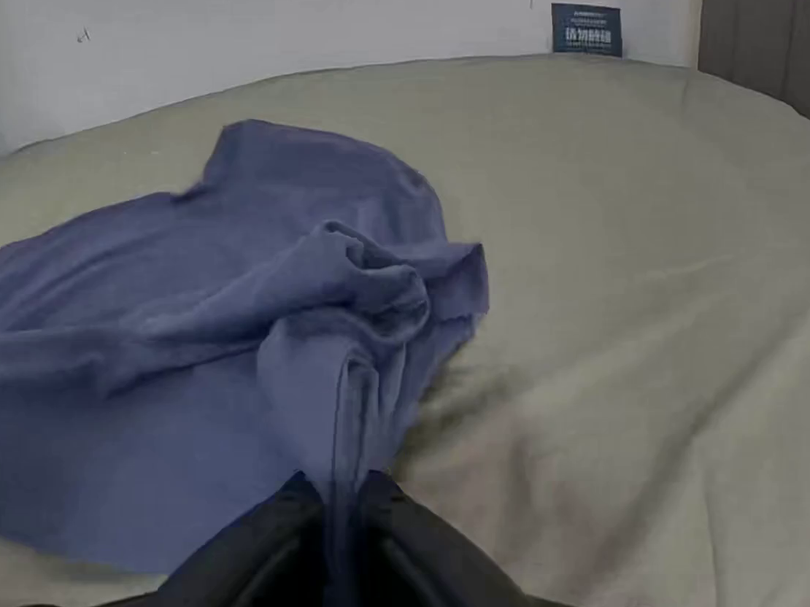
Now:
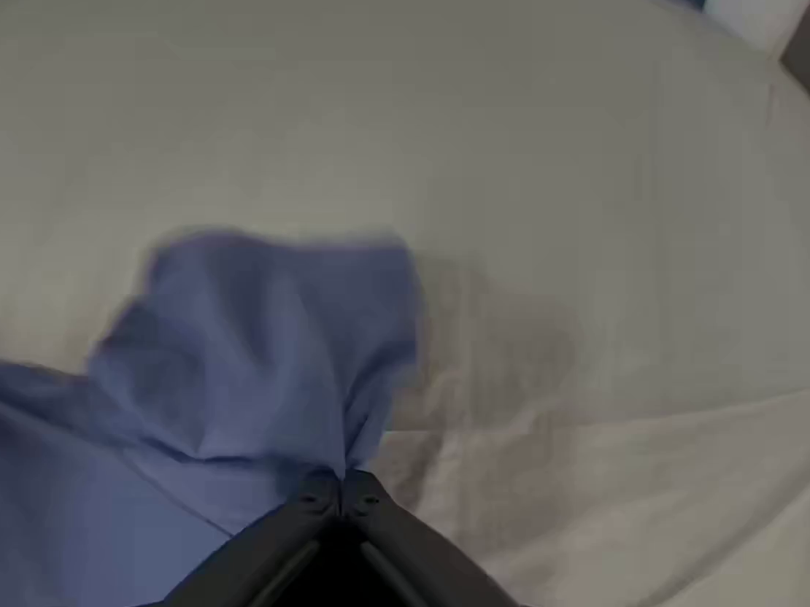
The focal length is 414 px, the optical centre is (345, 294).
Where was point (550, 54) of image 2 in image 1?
[495, 103]
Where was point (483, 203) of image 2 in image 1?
[456, 188]
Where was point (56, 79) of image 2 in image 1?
[107, 183]
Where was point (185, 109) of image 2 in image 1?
hidden
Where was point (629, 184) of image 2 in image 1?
[573, 157]
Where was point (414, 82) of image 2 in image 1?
[391, 138]
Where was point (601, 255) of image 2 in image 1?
[560, 198]
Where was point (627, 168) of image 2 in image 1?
[570, 149]
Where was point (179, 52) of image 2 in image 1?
[209, 153]
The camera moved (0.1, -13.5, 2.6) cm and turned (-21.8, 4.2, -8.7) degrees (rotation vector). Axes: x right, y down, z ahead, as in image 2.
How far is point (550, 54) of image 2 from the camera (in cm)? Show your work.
In image 1: (495, 103)
Lens distortion: too large to triangulate
Depth by eye ≈ 34.9 cm
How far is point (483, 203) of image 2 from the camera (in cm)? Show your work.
In image 1: (456, 188)
Lens distortion: small
With the camera's turn undone = (456, 188) rotated by (21.8, -4.2, 8.7) degrees = (472, 17)
Disparity in y = 17 - 203 = -186 px
Pixels from centre = 17 - 294 = -277 px
Depth = (focal length · move down - pixels from centre · move ahead) / disparity = (414 · (-13.5) - (-277) · 2.6) / (-186) = (-5589 - (-720.2)) / (-186) = -4868.8 / (-186) = 26.2 cm
